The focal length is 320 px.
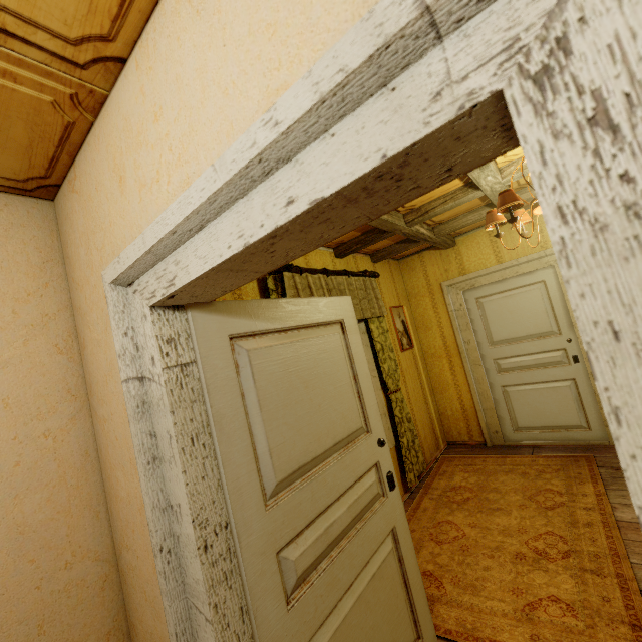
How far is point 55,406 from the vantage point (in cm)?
149

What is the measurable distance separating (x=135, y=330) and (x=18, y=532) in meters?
1.00

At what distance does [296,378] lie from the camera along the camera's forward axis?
4.96 feet

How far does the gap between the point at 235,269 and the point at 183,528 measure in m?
0.89

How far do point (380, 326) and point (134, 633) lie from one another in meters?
3.17

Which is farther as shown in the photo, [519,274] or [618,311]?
[519,274]

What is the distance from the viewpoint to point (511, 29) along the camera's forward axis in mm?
419

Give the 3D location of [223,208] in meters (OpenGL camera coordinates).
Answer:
(-0.24, 0.28, -0.80)

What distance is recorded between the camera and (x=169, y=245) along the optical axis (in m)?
0.94

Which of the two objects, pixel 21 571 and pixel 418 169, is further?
pixel 21 571

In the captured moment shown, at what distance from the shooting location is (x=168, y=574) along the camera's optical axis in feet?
3.56

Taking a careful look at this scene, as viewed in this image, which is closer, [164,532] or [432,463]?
[164,532]

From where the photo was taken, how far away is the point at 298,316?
1.63 m

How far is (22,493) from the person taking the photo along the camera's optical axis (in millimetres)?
1346

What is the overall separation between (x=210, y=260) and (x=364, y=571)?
165 centimetres

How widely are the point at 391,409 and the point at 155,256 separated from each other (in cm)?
335

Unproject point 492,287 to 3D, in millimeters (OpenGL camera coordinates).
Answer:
(2296, 451, -4309)

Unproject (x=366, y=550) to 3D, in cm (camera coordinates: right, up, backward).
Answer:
(23, -114, -160)

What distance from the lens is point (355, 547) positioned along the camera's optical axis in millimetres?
1544

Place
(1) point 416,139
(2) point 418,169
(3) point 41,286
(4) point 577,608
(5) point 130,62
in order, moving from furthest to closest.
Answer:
(4) point 577,608 > (3) point 41,286 > (5) point 130,62 > (2) point 418,169 > (1) point 416,139

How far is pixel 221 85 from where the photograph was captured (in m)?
0.79

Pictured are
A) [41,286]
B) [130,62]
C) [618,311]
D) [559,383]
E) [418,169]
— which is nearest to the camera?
[618,311]

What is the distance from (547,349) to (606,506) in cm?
183
